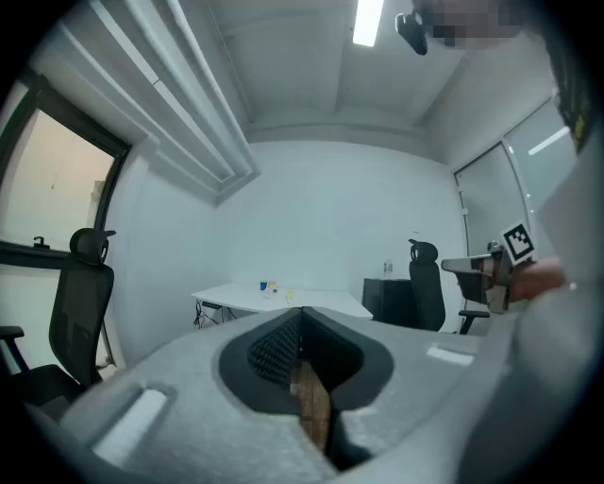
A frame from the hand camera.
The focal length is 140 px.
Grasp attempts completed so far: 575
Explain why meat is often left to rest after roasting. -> Resting helps the meat hold on to its juices when it is cut.
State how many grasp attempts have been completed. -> 575 grasp attempts
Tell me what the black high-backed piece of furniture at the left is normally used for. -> Sitting on
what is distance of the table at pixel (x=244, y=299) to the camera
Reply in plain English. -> I'd say 0.94 m.
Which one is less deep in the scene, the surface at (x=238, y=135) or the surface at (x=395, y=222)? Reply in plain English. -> The surface at (x=238, y=135), it seems.
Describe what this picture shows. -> A fisheye view from a gripper shows a white-walled room with black office chairs, a white table against the back wall, and another gripper-like device with a square black-and-white marker at the right.
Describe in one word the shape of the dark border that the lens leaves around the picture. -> Circular
